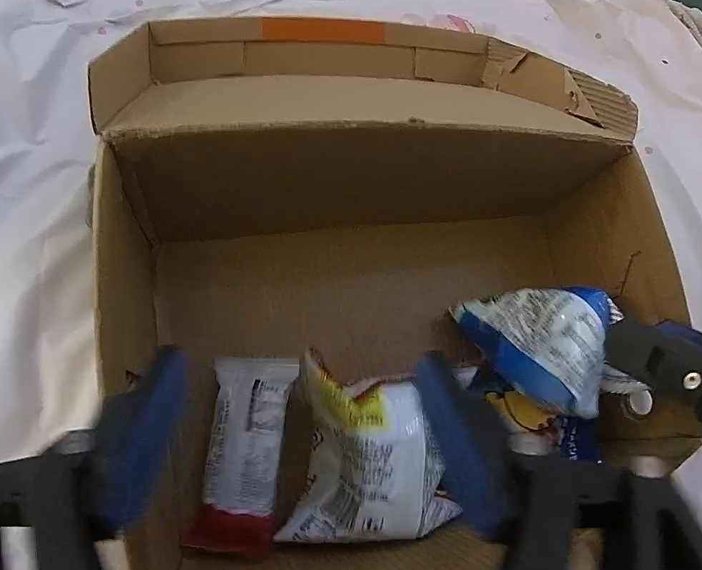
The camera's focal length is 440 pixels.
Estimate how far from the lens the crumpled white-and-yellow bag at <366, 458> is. 0.176 m
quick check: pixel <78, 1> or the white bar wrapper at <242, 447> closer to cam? The white bar wrapper at <242, 447>
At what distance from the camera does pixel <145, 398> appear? 0.088 m
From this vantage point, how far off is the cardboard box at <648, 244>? 0.218 m
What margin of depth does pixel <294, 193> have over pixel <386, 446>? 0.028 m
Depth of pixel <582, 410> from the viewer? 0.188 m
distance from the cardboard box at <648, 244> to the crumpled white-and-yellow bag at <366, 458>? 0.198 m
